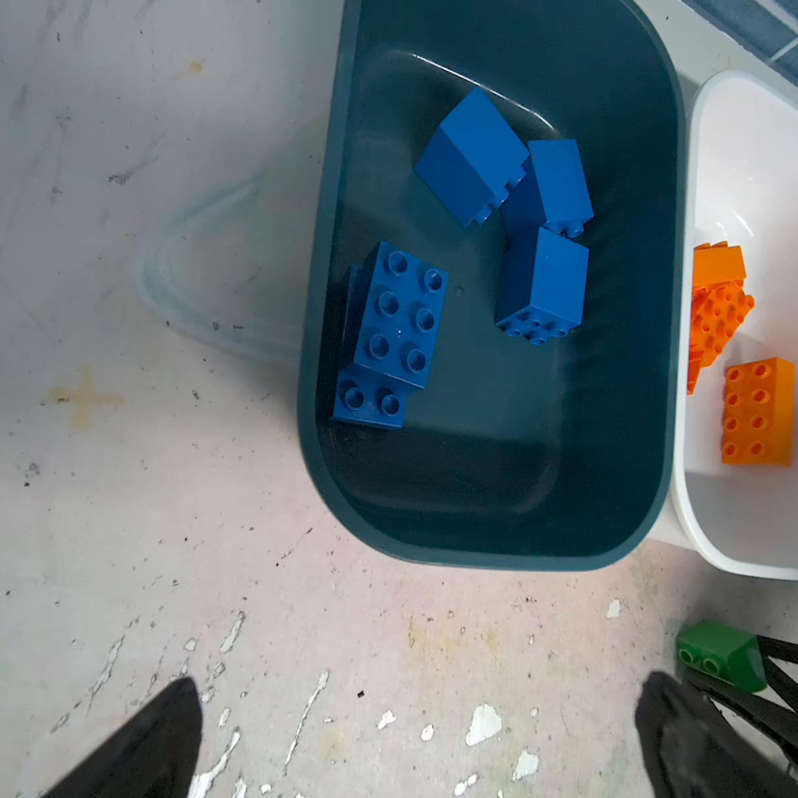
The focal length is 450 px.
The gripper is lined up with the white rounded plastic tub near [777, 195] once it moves 0.24 m right and 0.09 m up.
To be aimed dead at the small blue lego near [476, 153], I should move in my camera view up.
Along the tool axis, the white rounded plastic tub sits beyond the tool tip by 0.26 m.
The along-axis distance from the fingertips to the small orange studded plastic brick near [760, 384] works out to 0.21 m.
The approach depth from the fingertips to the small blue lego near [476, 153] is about 0.18 m.
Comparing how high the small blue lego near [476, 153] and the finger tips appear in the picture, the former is higher.
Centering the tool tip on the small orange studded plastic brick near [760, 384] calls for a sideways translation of 0.23 m right.
